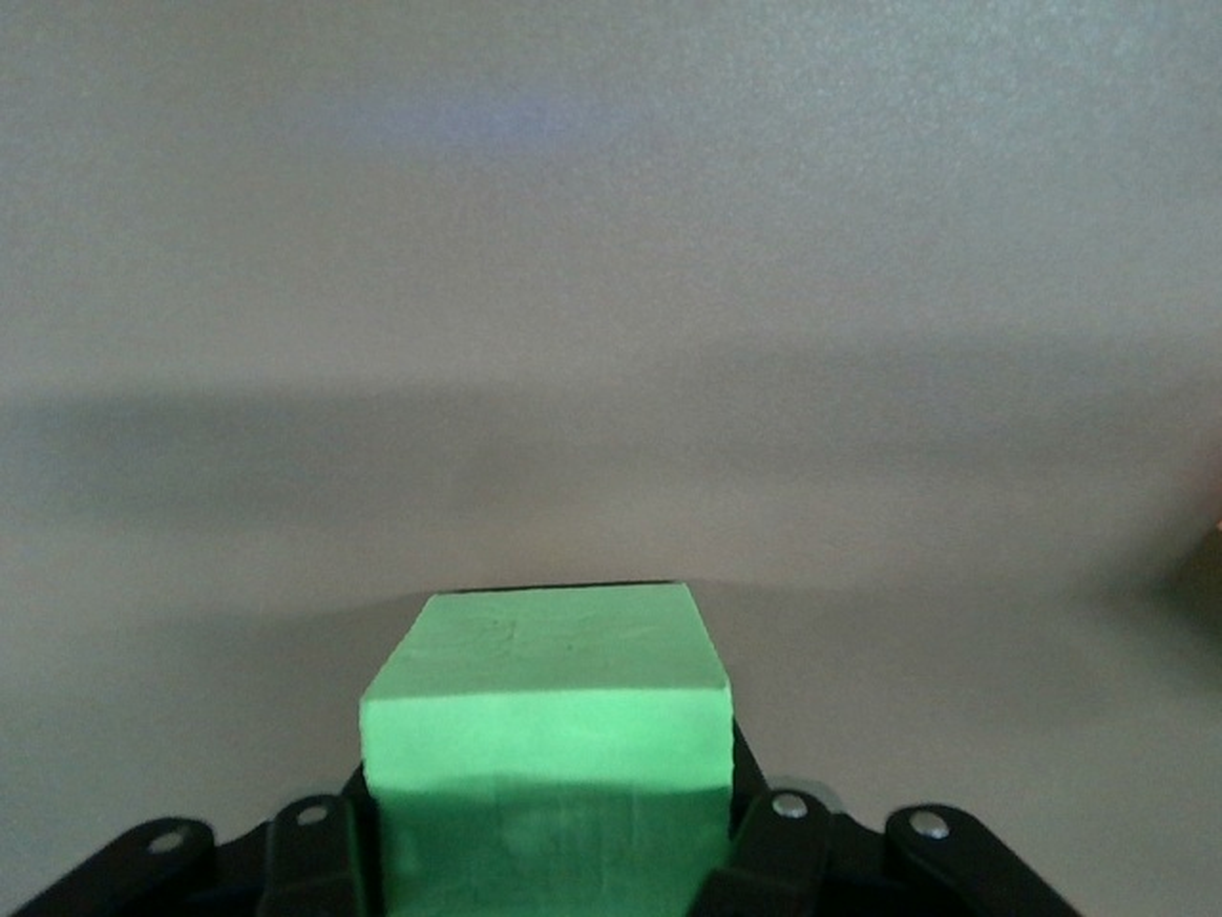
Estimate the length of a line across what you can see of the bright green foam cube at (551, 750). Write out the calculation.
Physical size: about 5.7 cm
Opposite edges: (363, 750), (732, 750)
Apparent size = 732 - 363 = 369 px
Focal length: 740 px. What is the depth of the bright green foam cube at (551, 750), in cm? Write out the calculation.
Depth = focal length * physical size / apparent size = 740 * 5.7 / 369 = 11.4 cm
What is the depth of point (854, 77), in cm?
14.7
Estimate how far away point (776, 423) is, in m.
0.166
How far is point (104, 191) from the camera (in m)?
0.152
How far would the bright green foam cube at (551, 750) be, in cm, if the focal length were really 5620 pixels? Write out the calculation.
Depth = focal length * physical size / apparent size = 5620 * 5.7 / 369 = 86.8 cm
